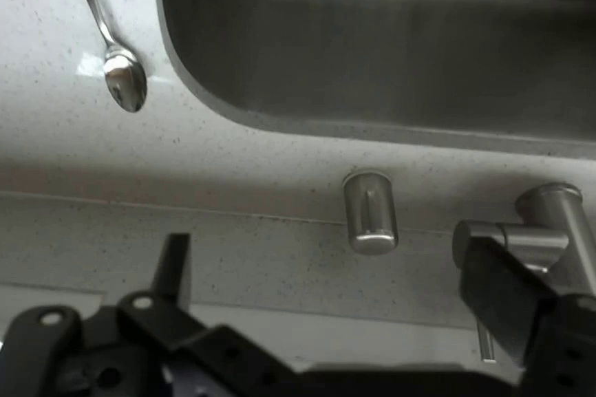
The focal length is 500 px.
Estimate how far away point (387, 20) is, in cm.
52.7
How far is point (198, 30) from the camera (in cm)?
44.6
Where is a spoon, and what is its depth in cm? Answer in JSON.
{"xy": [123, 69], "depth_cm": 37.4}
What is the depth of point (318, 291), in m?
0.486
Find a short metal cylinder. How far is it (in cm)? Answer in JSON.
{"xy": [371, 215], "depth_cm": 44.1}
